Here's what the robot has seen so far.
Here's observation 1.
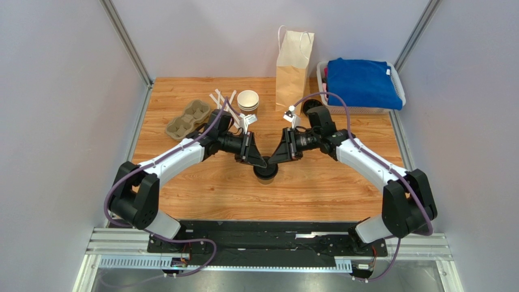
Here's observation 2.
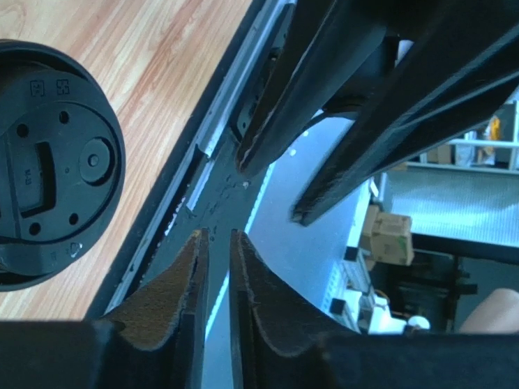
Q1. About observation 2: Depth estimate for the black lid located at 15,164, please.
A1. 5 inches.

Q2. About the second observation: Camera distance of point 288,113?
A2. 5 inches.

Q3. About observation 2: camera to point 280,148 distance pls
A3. 6 inches.

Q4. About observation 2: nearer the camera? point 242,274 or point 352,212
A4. Point 242,274.

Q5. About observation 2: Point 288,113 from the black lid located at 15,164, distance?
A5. 3 inches.

